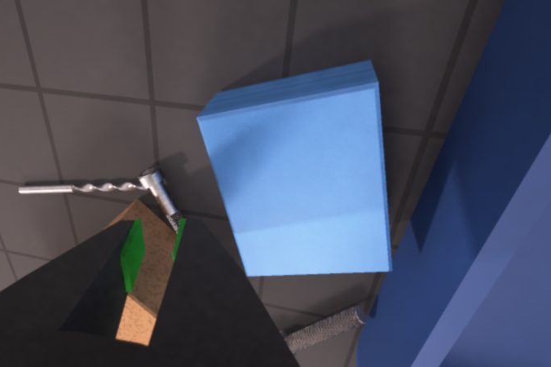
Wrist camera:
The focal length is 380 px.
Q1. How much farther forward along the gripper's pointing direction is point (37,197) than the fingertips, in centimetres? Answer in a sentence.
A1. The approach depth from the fingertips to point (37,197) is about 5.0 centimetres.

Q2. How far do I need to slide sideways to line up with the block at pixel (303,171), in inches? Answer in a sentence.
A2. The side-to-side move that centers the gripper on the block at pixel (303,171) is 1.6 inches to the right.

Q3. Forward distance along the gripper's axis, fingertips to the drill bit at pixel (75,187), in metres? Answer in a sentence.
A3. The approach-axis offset between the TCP and the drill bit at pixel (75,187) is 0.040 metres.

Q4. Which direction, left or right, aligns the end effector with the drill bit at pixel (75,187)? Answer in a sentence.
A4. In the photo, the drill bit at pixel (75,187) is found to the left of the gripper.

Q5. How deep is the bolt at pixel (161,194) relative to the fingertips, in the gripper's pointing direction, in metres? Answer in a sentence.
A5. The forward offset of the bolt at pixel (161,194) from the gripper's fingertips along the gripper's pointing direction is 0.026 metres.

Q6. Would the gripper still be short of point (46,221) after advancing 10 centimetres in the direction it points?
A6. no

